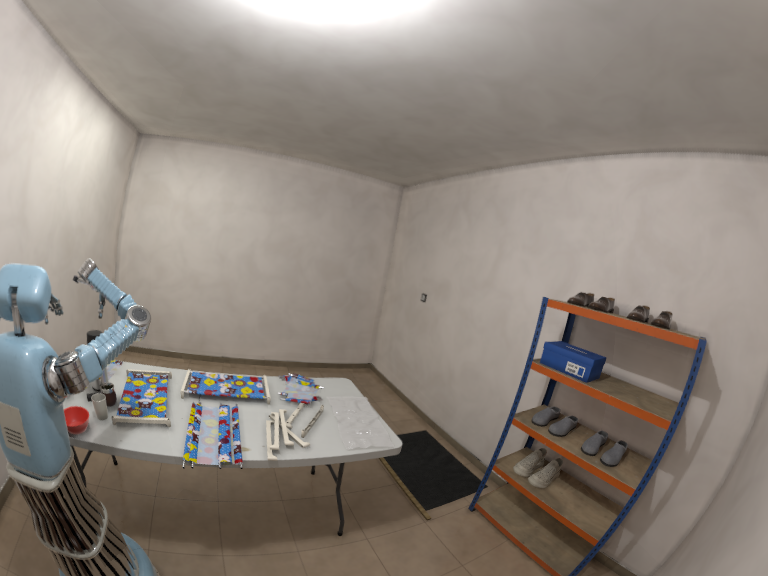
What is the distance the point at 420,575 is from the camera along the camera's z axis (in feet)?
3.351

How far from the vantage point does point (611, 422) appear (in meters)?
1.241

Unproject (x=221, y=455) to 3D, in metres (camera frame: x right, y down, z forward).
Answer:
(-0.583, 0.601, 0.836)

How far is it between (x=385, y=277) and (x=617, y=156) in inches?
118.42

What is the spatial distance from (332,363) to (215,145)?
3022 millimetres

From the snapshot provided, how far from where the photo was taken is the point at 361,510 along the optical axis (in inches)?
58.57

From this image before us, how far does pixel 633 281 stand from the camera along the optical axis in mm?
1266

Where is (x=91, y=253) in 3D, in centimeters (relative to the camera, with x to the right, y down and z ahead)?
(-266.6, -31.4, 175.2)

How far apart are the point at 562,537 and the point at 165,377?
2.481 m

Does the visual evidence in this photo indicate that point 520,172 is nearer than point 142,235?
Yes

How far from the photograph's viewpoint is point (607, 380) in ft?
3.987

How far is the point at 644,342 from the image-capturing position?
1163mm

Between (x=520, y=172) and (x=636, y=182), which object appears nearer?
(x=636, y=182)

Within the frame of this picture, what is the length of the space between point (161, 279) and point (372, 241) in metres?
2.594

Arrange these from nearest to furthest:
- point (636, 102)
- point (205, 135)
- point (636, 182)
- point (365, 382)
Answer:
point (636, 102) < point (636, 182) < point (205, 135) < point (365, 382)

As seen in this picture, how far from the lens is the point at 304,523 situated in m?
1.285

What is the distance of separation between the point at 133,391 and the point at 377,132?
2.316m

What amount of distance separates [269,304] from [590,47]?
352.7 cm

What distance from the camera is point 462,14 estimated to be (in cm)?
73.6

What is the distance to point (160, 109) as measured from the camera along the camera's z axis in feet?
5.534

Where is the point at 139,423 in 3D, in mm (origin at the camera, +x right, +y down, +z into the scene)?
(-984, 545, 818)

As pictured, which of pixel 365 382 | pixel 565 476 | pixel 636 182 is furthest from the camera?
pixel 365 382

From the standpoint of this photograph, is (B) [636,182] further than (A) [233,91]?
No
